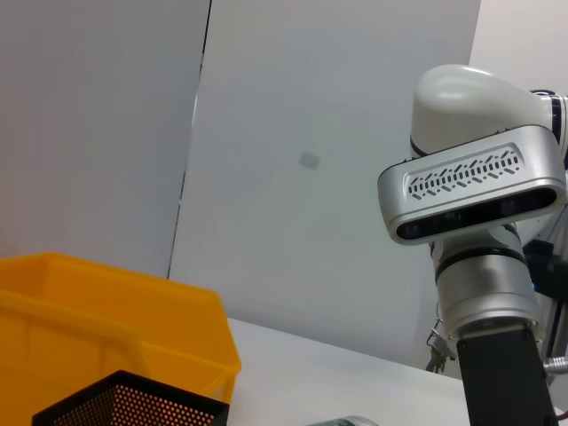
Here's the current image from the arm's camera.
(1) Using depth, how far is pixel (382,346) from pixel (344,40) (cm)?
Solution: 46.0
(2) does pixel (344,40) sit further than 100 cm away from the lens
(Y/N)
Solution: N.
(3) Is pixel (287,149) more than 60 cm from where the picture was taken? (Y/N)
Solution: Y.
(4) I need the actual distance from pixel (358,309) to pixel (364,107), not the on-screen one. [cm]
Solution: 30.2
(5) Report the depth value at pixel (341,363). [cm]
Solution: 72.0
